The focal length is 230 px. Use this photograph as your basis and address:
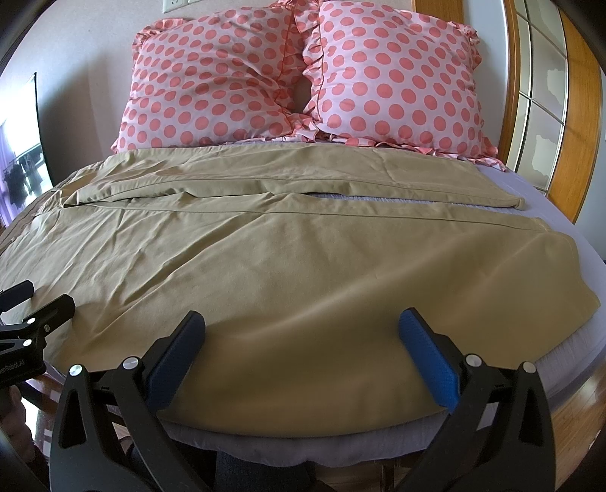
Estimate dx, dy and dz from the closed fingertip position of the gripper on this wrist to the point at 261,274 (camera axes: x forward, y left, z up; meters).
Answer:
(0.014, 0.027, 0.019)

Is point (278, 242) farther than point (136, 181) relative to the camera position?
No

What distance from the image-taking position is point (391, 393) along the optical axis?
0.083m

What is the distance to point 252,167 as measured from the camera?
0.282 meters

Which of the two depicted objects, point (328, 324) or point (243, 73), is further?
point (243, 73)

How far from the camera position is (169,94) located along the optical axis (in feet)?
1.181

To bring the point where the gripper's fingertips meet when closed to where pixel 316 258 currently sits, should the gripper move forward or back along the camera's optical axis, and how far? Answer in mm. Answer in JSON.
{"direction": "forward", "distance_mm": 24}

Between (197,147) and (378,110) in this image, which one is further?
(197,147)

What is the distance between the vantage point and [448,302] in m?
0.120

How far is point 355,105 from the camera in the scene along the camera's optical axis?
36.0 centimetres

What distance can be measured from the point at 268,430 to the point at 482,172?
1.633ft

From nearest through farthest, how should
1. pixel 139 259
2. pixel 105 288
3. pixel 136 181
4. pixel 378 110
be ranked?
1. pixel 105 288
2. pixel 139 259
3. pixel 136 181
4. pixel 378 110

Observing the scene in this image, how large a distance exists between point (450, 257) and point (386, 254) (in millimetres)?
52

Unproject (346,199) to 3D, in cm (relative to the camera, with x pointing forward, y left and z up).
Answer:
(21.9, -4.2, 4.5)

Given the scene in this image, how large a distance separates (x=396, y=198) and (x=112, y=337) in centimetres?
27.2

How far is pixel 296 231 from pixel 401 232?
0.274 ft

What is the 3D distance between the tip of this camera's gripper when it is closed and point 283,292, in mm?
16

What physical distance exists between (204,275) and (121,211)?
18.4 centimetres

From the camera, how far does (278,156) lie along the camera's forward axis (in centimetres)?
30.0

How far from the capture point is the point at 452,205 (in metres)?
0.209

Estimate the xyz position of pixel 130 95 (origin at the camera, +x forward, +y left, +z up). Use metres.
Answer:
(0.380, 0.446, 0.391)

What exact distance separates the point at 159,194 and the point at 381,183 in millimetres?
253

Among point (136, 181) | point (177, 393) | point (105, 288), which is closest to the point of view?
point (177, 393)

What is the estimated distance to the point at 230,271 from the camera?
5.71 inches

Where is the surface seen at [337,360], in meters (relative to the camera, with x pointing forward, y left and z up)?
(0.099, -0.016, -0.053)

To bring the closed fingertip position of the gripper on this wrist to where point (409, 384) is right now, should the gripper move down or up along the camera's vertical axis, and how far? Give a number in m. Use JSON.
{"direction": "down", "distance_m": 0.027}

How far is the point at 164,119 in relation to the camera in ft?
1.213
